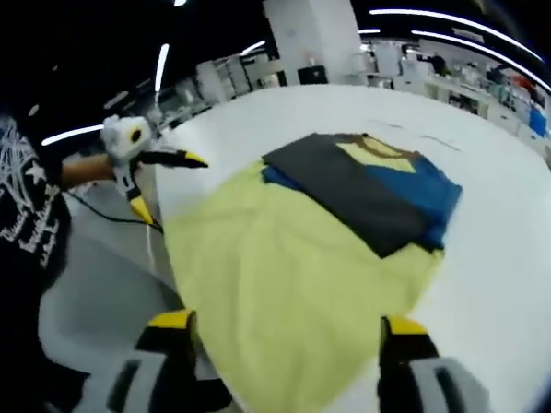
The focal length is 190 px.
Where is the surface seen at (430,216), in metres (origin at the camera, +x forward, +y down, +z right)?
(0.179, 0.007, 0.186)

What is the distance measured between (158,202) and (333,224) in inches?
16.29

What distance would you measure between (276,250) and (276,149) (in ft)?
0.810

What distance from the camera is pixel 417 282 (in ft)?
0.456

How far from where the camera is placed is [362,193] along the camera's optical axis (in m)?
0.246

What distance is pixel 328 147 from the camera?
0.363m

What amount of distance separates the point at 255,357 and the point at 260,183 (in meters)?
0.263

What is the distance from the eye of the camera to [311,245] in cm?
21.0

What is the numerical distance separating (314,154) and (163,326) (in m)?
0.347

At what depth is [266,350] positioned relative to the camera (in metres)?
0.136

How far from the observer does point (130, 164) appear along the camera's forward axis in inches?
9.95

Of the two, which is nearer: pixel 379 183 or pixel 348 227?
pixel 348 227

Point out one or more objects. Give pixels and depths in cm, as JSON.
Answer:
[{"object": "yellow template", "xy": [286, 274], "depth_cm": 19.2}]

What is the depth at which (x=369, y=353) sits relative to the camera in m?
0.110

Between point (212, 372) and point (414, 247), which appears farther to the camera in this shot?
point (414, 247)

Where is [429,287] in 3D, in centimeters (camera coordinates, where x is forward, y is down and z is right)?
(13.0, 7.4, 14.8)

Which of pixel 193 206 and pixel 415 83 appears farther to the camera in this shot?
pixel 415 83

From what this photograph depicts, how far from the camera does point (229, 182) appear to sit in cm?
36.7
